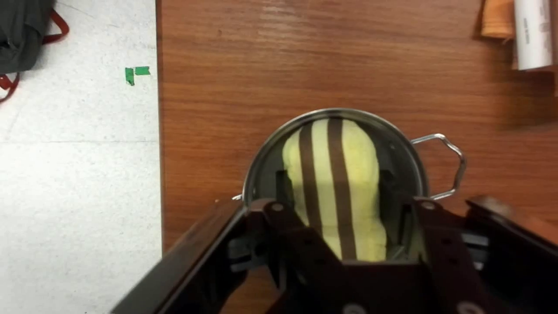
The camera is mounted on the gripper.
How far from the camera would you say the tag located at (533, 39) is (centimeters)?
~16.6 cm
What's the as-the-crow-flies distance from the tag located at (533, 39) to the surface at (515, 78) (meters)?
~0.028 m
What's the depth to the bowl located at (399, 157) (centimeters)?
~16.9 cm
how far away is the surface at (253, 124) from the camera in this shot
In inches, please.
~7.6 in
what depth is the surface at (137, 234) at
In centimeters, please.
~96.7 cm
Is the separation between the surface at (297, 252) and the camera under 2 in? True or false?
False
